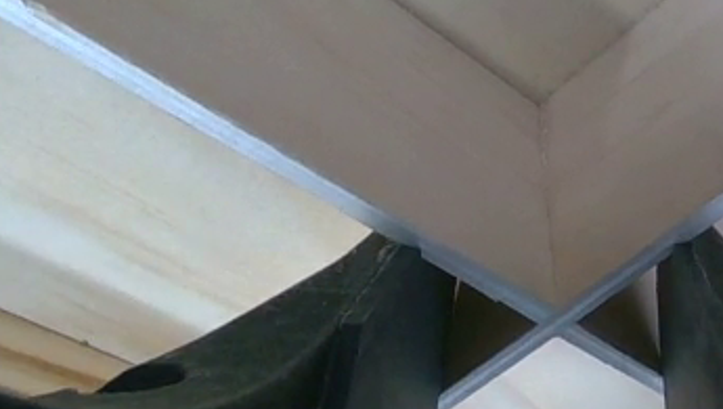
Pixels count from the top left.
Estimate depth: the point at (340, 282).

10.8 centimeters

Estimate depth: the point at (667, 24).

13.4 centimeters

Estimate depth: the point at (459, 152).

13.1 centimeters

Estimate depth: the point at (441, 332).

13.8 centimeters

Estimate depth: the point at (376, 26).

13.7 centimeters

Estimate depth: the point at (45, 24).

10.1 centimeters

Estimate, in the real 3D scene, the distance from the point at (441, 332) to the point at (667, 24).

5.8 centimeters

